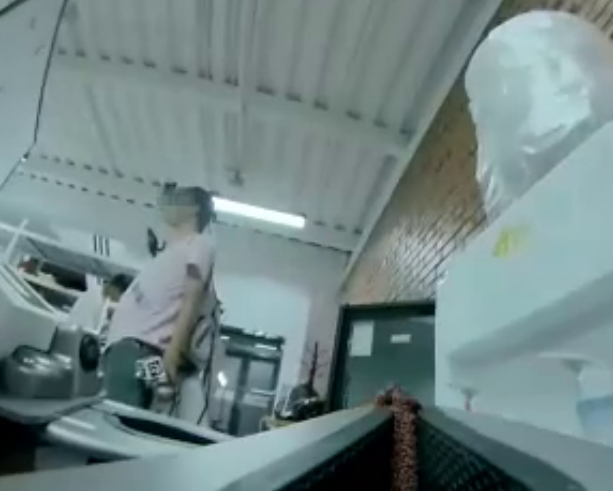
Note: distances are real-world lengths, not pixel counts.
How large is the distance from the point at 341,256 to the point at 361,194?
114.3cm

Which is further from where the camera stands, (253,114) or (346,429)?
(253,114)

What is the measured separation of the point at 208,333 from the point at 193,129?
7.434 feet

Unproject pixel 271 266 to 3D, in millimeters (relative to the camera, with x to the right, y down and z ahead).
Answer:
(-443, 264, 4136)

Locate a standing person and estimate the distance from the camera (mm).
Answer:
[170,294], 1326 mm

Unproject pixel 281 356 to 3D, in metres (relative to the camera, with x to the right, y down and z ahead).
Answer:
(-0.330, 1.324, 3.866)

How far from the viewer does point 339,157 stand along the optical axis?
116.34 inches

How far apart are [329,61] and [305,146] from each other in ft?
2.820

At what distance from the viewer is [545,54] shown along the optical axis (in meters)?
0.306

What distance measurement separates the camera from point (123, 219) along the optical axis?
157.80 inches

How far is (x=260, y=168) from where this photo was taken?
3311 mm

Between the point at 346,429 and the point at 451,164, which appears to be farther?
the point at 451,164

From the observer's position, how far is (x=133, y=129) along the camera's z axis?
10.516 ft

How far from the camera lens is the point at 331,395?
2.890 ft

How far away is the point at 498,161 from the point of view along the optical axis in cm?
34.2

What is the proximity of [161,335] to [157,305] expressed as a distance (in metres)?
0.123

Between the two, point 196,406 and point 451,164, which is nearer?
point 196,406

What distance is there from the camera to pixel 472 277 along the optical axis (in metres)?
0.280
